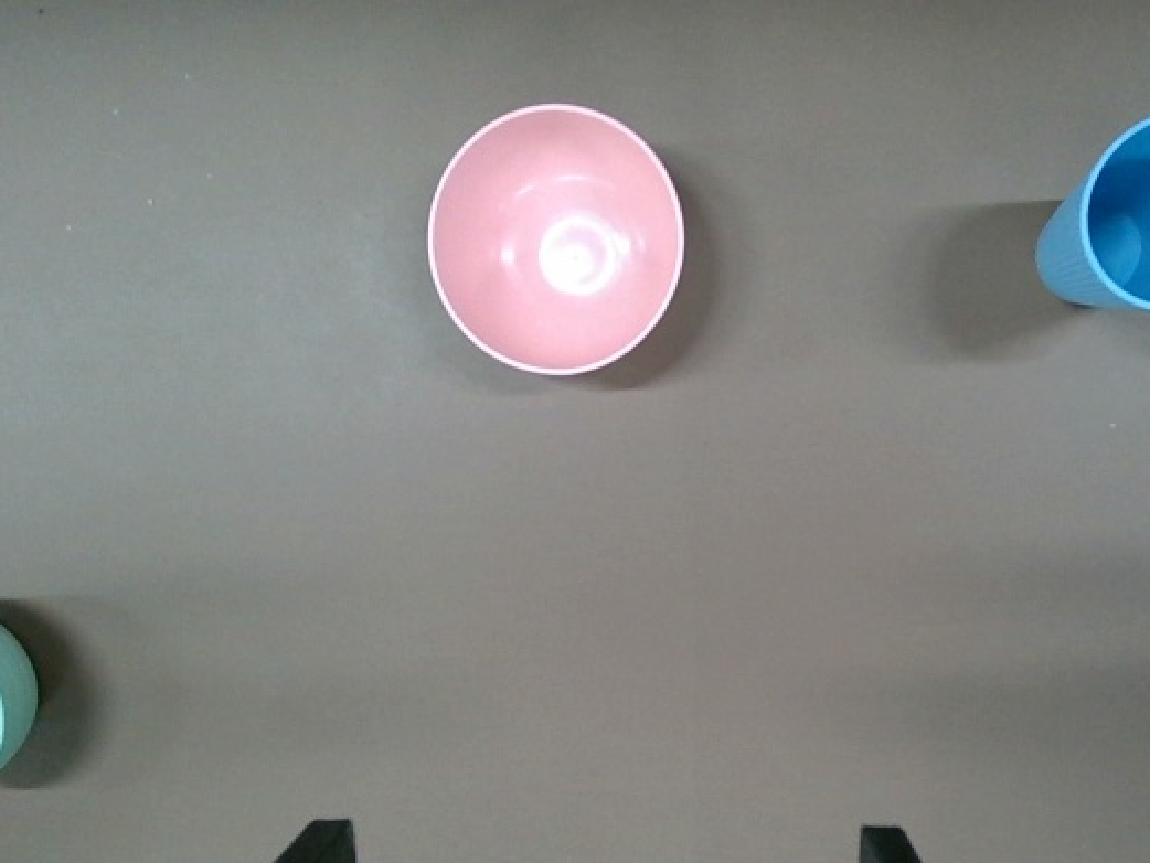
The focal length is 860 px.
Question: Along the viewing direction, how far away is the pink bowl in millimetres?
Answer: about 488 millimeters

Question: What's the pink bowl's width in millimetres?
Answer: about 136 millimeters

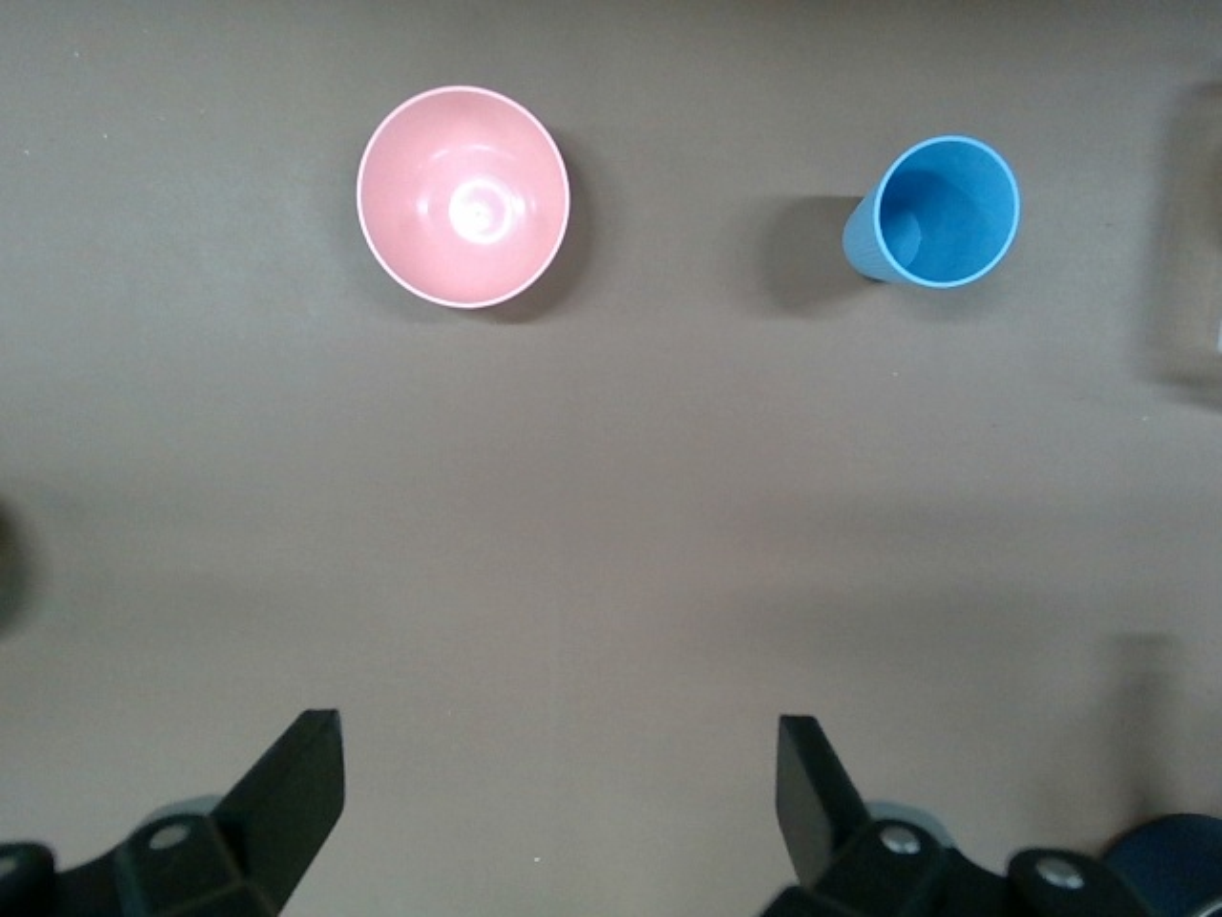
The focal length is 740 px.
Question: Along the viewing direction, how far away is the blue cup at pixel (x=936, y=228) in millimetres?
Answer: about 499 millimeters

